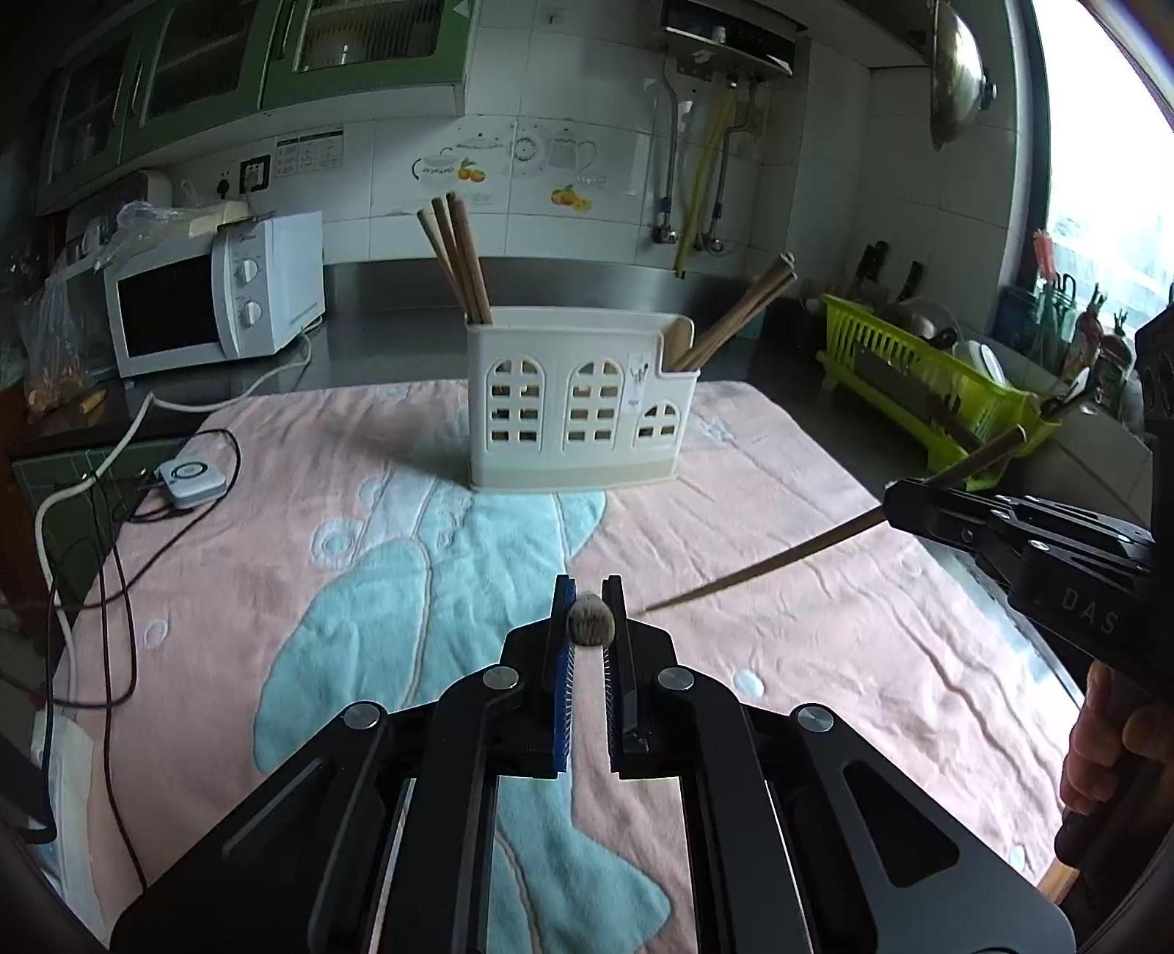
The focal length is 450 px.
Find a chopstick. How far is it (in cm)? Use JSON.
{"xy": [589, 621], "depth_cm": 10.4}
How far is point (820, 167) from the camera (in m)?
0.848
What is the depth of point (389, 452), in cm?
41.3
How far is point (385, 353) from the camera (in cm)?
67.9
